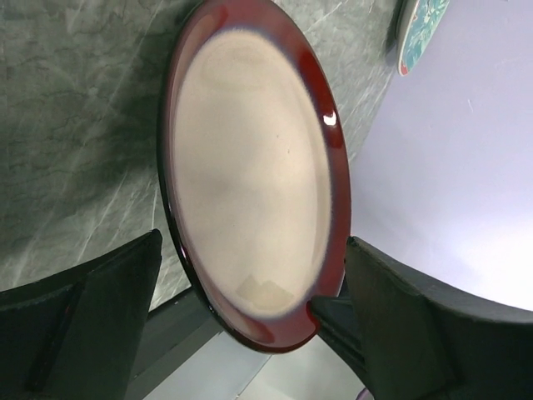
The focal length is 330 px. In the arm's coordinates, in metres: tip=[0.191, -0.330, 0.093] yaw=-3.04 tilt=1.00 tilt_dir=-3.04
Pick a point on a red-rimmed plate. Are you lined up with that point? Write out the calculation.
Red-rimmed plate: pixel (252, 162)
Going straight down, the gripper lands at: (132, 172)
Gap right in the image: about 0.053 m
Gap up in the image: about -0.012 m (as if seen from straight overhead; perspective puts the point's pixel above the landing spot)
Image right, in the arm's axes = (cos(yaw), sin(yaw)) = (cos(-3.04), sin(-3.04)) = (-0.995, -0.101)
Image up, in the arm's axes = (-sin(yaw), cos(yaw)) = (0.101, -0.995)
Move = gap right * image right + gap up * image up = 0.053 * (-0.995, -0.101) + (-0.012) * (0.101, -0.995) = (-0.054, 0.007) m
New position = tip + move = (0.191, -0.330) + (-0.054, 0.007) = (0.137, -0.323) m
Distance to move = sqrt((-0.054)^2 + 0.007^2) = 0.054 m
Lined up (within 0.02 m)? 0.054 >= 0.02, so no
